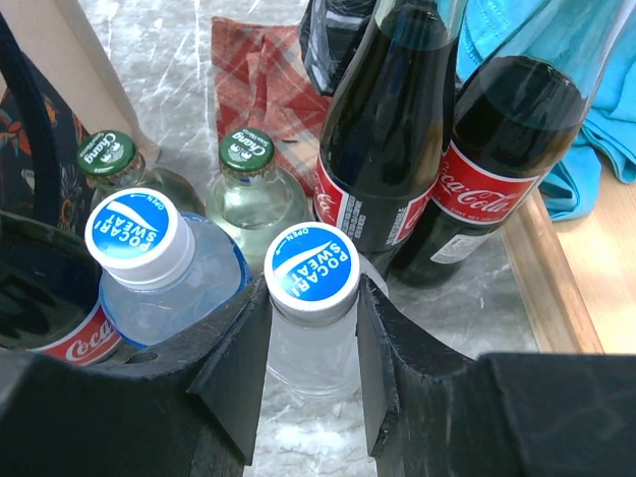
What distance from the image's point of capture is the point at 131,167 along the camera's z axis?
0.19 m

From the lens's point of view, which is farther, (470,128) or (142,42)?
(142,42)

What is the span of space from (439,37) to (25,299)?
177mm

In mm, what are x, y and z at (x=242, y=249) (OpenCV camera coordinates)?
(-43, 6, 229)

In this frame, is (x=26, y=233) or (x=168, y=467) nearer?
(x=168, y=467)

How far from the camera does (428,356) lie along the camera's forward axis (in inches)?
3.00

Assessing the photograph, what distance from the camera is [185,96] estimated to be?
0.43 metres

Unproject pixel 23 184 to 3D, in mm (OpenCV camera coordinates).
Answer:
(-165, -30, 227)

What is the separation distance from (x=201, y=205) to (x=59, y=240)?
9.2 centimetres

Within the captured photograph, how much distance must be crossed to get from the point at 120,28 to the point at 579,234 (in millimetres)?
545

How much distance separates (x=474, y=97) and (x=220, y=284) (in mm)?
140

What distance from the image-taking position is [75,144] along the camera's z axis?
27.1cm

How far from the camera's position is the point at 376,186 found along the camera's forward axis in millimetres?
176

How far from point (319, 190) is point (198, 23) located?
0.39m

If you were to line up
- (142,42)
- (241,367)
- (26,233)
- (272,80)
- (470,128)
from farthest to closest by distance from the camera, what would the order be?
(142,42), (272,80), (470,128), (26,233), (241,367)

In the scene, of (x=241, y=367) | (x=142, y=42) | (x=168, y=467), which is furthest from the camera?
(x=142, y=42)

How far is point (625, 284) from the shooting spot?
1.133 feet

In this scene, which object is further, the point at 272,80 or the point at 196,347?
the point at 272,80

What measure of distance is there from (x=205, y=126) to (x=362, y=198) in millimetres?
282

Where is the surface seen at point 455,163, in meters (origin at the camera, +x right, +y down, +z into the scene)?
(0.071, -0.039, 0.203)

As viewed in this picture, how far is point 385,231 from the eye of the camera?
0.20 meters

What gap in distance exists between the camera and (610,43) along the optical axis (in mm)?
148

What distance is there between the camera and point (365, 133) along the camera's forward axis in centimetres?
16.0
